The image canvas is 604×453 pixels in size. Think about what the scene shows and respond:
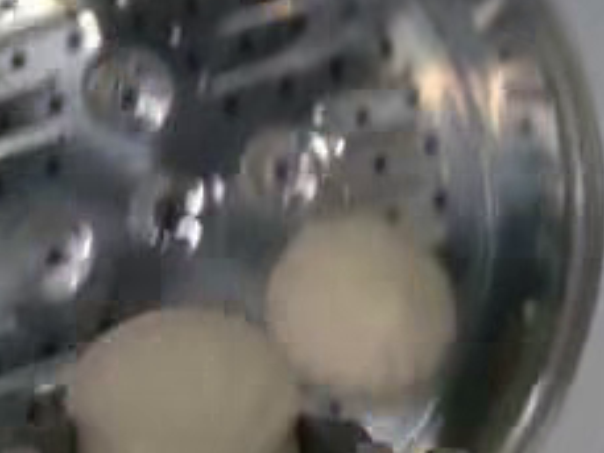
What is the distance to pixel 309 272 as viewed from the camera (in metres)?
0.349

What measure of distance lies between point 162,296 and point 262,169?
0.070 metres

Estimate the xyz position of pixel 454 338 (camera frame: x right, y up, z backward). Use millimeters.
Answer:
(58, -44, -353)

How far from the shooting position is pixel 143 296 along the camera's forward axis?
360 millimetres

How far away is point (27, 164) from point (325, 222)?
127 millimetres

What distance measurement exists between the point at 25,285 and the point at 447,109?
0.196 m

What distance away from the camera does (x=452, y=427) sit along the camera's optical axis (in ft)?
1.092

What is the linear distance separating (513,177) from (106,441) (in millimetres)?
203

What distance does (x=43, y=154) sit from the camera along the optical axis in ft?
1.165

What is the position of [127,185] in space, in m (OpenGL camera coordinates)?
(-0.074, 0.017, -0.363)

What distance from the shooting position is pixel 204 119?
376mm

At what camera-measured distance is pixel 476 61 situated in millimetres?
368

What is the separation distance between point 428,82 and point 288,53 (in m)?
0.063

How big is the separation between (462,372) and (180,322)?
15.0cm

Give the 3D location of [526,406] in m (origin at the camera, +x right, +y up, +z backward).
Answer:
(0.076, -0.063, -0.315)

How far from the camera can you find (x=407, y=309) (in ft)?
1.097

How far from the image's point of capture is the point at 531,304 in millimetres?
336

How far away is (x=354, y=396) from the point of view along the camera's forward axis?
34.1cm
